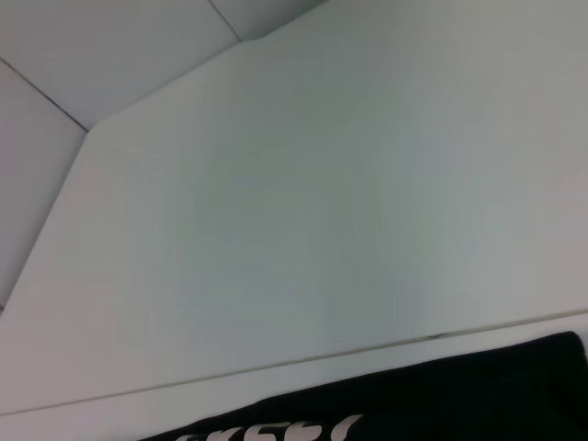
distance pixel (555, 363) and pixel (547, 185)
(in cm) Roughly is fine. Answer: About 15cm
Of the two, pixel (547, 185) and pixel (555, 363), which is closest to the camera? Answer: Pixel (555, 363)
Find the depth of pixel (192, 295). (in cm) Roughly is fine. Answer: About 60cm
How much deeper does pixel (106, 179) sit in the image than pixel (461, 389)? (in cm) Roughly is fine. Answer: About 57cm
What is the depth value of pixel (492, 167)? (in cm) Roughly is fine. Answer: About 46cm
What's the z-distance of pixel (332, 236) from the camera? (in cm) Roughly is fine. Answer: About 53cm
